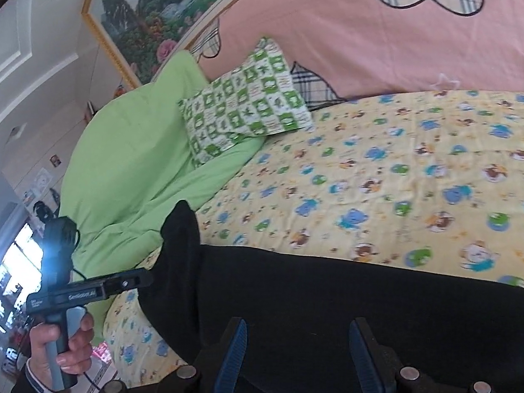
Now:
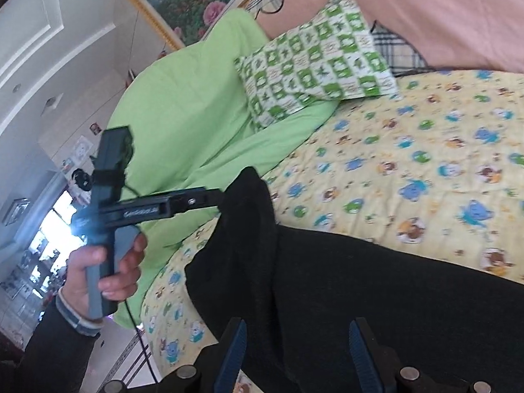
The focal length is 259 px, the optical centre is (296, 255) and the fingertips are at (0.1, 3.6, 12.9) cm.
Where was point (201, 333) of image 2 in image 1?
[150, 336]
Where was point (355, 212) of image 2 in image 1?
[262, 230]
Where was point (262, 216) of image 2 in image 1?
[190, 240]
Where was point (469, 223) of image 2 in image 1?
[345, 227]
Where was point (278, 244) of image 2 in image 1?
[201, 261]
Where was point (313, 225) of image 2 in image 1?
[232, 243]
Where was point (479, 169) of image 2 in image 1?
[363, 182]
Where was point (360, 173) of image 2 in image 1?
[270, 199]
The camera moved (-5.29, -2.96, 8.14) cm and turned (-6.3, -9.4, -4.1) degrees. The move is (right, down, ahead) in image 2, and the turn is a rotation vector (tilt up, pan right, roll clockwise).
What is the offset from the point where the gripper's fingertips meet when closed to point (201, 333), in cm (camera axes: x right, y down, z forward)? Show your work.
In image 1: (150, 336)
Lens distortion: too large to triangulate
Depth ≈ 30.3 cm
Right of the camera ≈ -12.1 cm
Down from the camera ≈ 9.9 cm
From the fingertips = (right, down, depth) - fingertips = (-12.1, 9.9, 30.3) - (0.1, 3.6, 12.9) = (-12.2, 6.3, 17.4) cm
If I closed now, would that point be between the fingertips? no
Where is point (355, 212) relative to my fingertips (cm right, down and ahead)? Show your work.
In image 1: (262, 230)
Lens distortion: small
Corrected for the turn = (262, 230) rotated by (6.3, 9.4, 4.1) degrees = (307, 200)
Shift in x = 307 - 355 = -48 px
Pixels from centre = 307 - 296 = 11 px
Depth = (focal length * move right - pixels from centre * move ahead) / shift = (259 * (-5.29) - 11 * 8.14) / (-48) = (-1370.11 - 89.54) / (-48) = -1459.65 / (-48) = 30.4 cm
Right of the camera ≈ 7.1 cm
Down from the camera ≈ -5.2 cm
From the fingertips = (right, down, depth) - fingertips = (7.1, -5.2, 30.4) - (0.1, 3.6, 12.9) = (7.0, -8.8, 17.5) cm
If I closed now, would that point be between the fingertips? no
